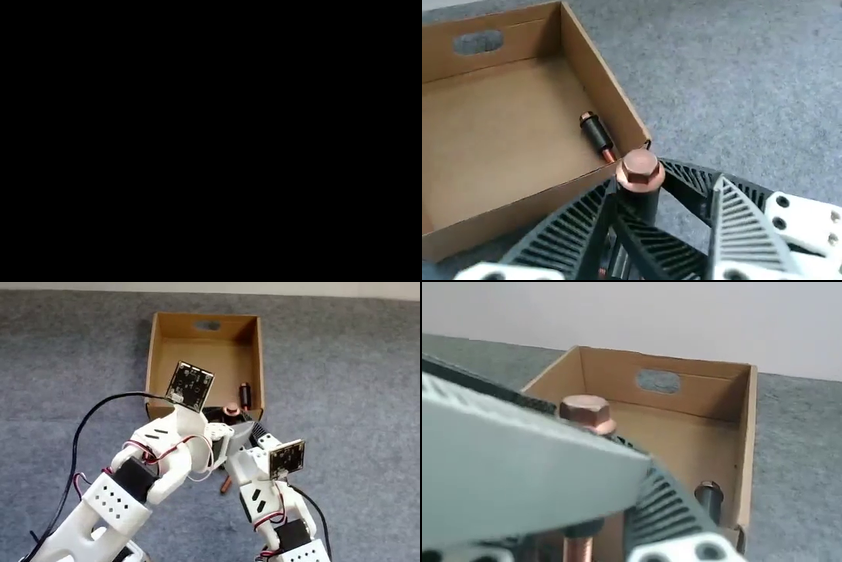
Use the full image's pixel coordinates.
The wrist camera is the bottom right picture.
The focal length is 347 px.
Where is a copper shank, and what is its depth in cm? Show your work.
Pixel: (576, 550)
Endpoints: (563, 549), (592, 549)
Apparent size = 592 − 563 = 29 px
Physical size ≈ 1.0 cm
Depth = focal length × physical size ÷ apparent size = 347 × 1.0 ÷ 29 = 12.0 cm
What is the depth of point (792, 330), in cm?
41.9
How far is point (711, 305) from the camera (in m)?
0.437
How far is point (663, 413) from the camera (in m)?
0.379
